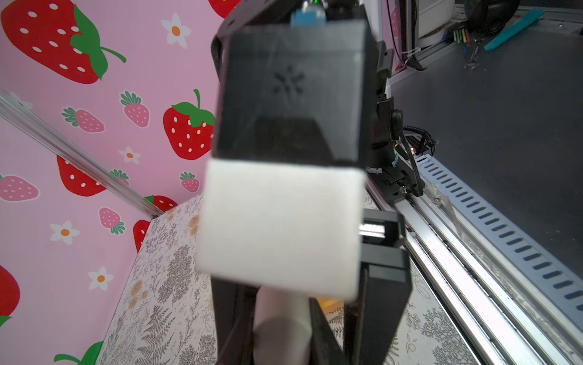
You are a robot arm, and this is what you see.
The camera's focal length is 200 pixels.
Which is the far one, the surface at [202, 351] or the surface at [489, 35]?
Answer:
surface at [489, 35]
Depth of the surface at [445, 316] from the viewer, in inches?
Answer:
10
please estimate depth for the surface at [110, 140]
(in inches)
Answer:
25
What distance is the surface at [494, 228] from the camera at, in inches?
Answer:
11
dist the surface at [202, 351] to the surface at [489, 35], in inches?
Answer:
38
